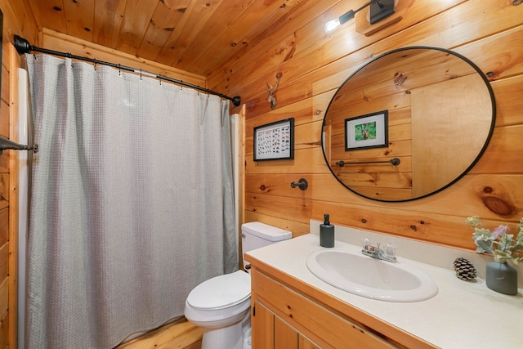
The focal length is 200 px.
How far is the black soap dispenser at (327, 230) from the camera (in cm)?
107.7
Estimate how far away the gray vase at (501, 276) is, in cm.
65.1
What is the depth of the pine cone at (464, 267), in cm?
73.6
